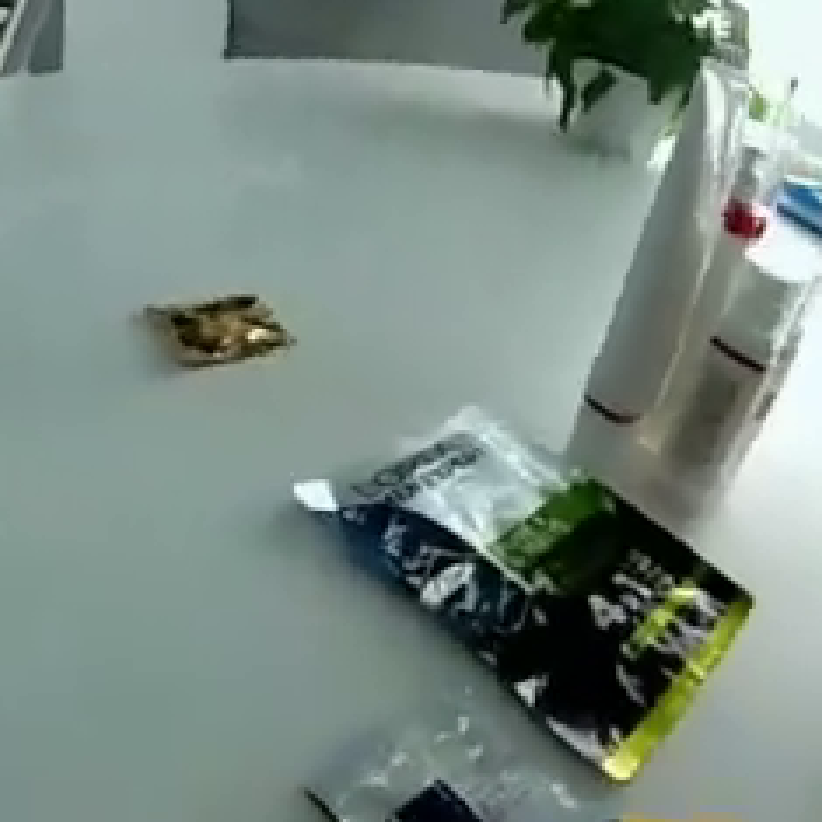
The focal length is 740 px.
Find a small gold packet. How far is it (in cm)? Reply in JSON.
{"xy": [218, 330], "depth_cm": 37.8}
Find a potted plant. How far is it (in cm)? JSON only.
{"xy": [624, 40], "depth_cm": 78.7}
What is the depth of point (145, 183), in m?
0.553
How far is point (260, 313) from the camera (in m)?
0.398
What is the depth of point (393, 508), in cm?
28.7
